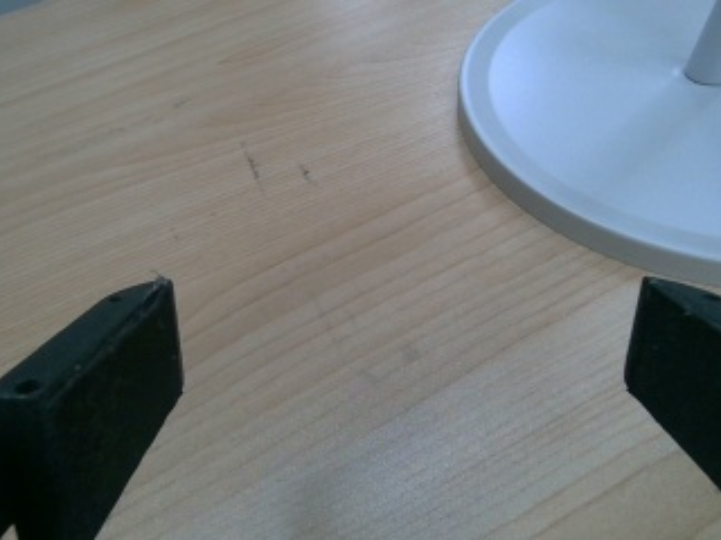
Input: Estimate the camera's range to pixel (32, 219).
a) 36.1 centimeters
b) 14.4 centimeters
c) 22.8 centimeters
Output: c
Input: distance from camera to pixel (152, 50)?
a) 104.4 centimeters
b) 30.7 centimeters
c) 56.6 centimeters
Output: b
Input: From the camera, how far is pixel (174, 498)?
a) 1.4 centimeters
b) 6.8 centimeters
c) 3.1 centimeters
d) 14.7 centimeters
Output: d
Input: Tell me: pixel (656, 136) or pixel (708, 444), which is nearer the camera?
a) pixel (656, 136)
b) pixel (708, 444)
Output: b
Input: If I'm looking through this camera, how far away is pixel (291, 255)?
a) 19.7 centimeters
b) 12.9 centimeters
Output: a
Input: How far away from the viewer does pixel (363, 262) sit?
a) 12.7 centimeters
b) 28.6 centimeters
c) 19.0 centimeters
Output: c
